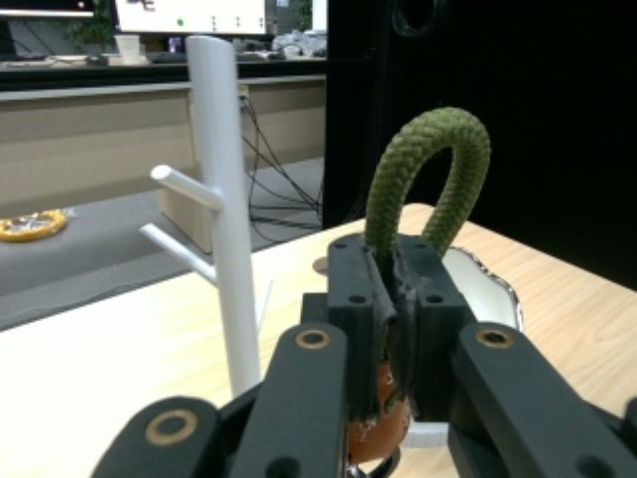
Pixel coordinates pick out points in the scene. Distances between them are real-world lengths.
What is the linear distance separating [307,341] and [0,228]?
7.627 ft

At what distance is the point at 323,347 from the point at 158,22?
6.224 ft

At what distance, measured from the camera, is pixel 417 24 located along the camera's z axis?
1254mm

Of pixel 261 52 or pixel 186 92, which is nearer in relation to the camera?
pixel 186 92

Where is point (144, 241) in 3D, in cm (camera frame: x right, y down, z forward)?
(-76.0, 1.3, 193.8)

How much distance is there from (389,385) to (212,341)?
0.34 m

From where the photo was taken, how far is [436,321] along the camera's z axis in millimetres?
77

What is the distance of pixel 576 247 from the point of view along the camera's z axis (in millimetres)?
1049

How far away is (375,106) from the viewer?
1.37m

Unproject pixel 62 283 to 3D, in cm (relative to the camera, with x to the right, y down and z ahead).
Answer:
(-93.9, 16.5, 163.8)

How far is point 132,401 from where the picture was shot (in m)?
0.35

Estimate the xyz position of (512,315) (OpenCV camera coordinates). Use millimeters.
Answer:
(146, 57, 315)

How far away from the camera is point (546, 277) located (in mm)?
510

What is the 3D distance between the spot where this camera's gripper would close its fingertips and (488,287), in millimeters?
260

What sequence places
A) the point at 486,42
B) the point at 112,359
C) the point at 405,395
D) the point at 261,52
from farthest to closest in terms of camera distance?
the point at 261,52 → the point at 486,42 → the point at 112,359 → the point at 405,395

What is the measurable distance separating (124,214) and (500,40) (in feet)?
6.07

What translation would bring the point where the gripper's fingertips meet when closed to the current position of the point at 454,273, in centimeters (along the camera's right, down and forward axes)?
(9.8, 2.2, 24.3)

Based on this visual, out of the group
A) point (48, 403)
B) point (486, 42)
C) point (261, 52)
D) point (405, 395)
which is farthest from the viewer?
point (261, 52)

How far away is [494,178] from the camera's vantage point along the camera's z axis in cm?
119.0

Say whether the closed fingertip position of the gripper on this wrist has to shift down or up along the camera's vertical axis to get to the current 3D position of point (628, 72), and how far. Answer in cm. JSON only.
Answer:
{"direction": "up", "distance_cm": 36.1}

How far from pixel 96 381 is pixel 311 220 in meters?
1.69

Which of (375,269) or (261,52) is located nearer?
(375,269)

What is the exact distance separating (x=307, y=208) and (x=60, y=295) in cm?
108.4

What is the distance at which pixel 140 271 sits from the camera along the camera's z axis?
5.639 feet

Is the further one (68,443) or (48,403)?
(48,403)

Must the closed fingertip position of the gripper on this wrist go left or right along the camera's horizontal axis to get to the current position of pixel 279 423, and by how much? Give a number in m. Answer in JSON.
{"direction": "left", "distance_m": 0.021}

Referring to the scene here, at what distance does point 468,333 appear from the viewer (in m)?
0.07
